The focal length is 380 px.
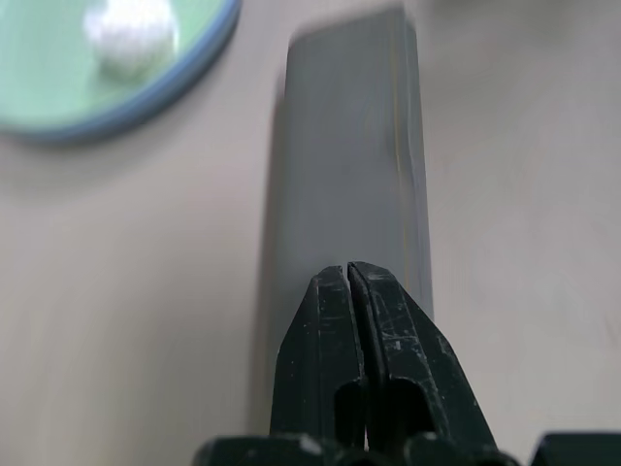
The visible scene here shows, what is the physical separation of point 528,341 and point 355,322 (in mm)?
96

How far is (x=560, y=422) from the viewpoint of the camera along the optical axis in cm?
12.3

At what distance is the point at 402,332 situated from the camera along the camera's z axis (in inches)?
2.65

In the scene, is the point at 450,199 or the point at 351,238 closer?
the point at 351,238

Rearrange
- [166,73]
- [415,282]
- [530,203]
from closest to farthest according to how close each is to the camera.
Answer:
[415,282] → [530,203] → [166,73]

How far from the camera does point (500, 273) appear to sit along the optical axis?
142mm

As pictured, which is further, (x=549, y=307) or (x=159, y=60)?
(x=159, y=60)

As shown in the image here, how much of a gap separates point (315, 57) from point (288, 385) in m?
0.129

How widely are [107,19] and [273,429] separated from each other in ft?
0.677

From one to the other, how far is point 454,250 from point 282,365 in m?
0.101

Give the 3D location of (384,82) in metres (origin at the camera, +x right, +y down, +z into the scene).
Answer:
(0.026, -0.055, 0.137)

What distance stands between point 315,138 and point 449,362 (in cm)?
9.7

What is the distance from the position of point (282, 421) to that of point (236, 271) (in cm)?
11.5

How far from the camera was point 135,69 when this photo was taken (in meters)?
0.196

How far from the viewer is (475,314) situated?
13.8 cm

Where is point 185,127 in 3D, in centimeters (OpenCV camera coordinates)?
(-6.6, -5.7, 20.1)

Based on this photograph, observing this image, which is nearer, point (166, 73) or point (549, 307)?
point (549, 307)

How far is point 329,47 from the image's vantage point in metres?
0.148

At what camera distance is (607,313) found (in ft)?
0.431

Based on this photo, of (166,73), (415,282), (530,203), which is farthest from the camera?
(166,73)

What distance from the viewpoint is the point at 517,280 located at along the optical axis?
14.0 cm

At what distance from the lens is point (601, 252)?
0.137 metres

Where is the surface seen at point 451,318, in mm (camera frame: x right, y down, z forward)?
(50, 30, 138)
